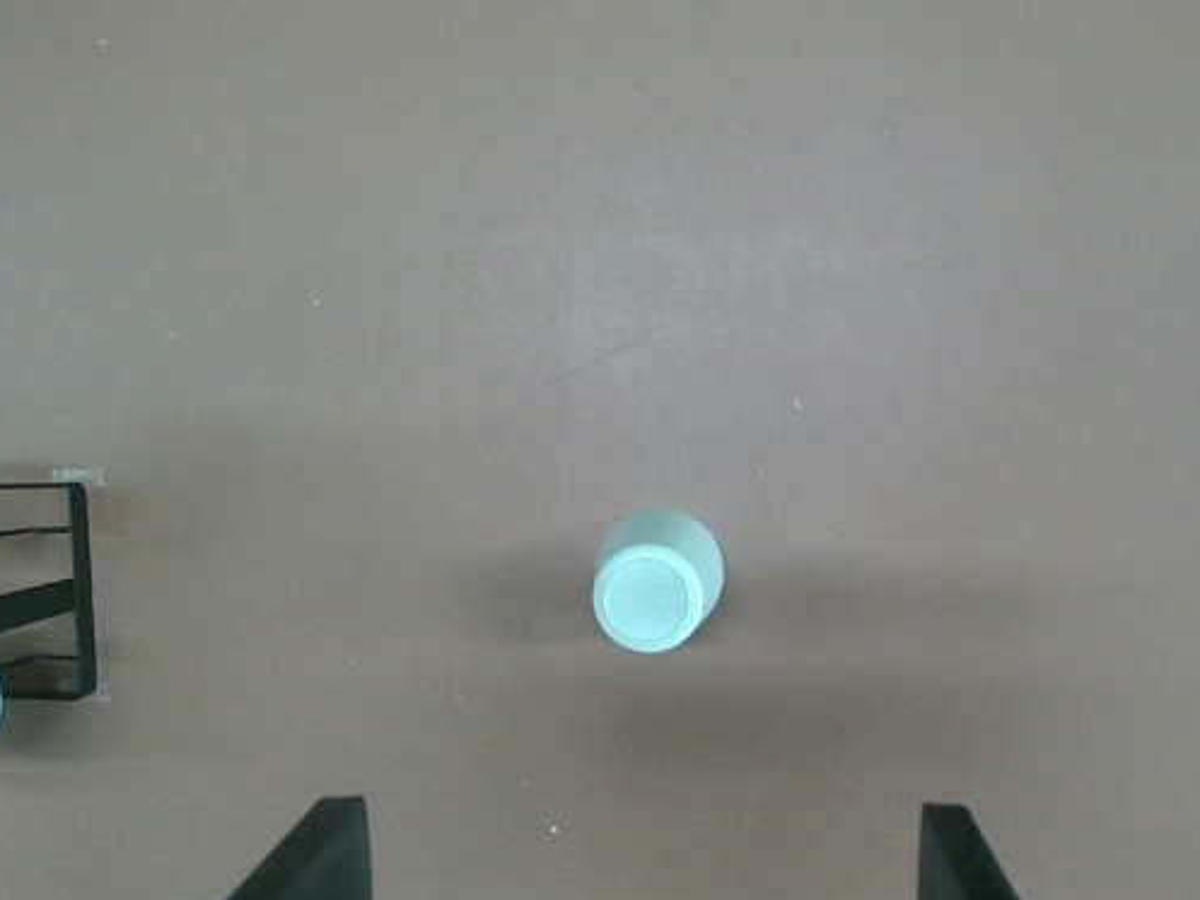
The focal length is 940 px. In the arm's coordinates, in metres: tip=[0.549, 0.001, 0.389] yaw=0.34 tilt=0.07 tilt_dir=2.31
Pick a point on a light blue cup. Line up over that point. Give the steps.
Light blue cup: pixel (657, 580)
Where the gripper would land: (706, 561)
Offset right in the picture ≈ -0.024 m
Offset up in the picture ≈ -0.005 m
Picture right, in the arm's axes = (cos(yaw), sin(yaw)) = (cos(0.34), sin(0.34)) = (0.943, 0.333)
Picture up, in the arm's axes = (-sin(yaw), cos(yaw)) = (-0.333, 0.943)
Move = offset right × picture right + offset up × picture up = -0.024 × (0.943, 0.333) + (-0.005) × (-0.333, 0.943) = (-0.021, -0.013) m
Target = tip + move = (0.549, 0.001) + (-0.021, -0.013) = (0.528, -0.012) m
Distance to move = √((-0.021)² + (-0.013)²) = 0.025 m
Lined up to begin with (within 0.02 m)? 0.025 ≥ 0.02, so no
